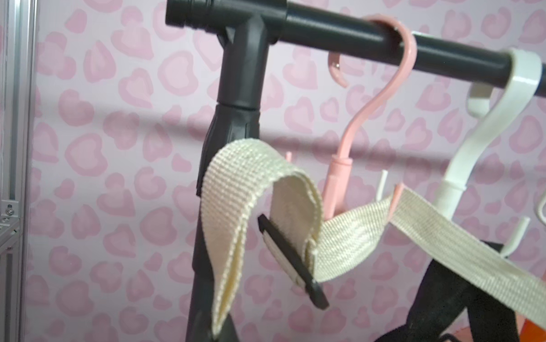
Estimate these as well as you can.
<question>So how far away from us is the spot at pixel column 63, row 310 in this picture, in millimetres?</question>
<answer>526 mm.</answer>
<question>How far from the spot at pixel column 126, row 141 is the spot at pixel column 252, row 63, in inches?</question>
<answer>16.6 in.</answer>
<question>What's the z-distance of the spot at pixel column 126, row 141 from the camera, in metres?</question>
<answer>0.493 m.</answer>
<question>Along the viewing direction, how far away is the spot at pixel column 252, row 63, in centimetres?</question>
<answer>14.9 cm.</answer>
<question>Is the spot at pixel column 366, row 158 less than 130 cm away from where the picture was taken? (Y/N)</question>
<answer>Y.</answer>
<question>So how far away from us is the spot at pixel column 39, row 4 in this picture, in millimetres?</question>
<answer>399 mm.</answer>
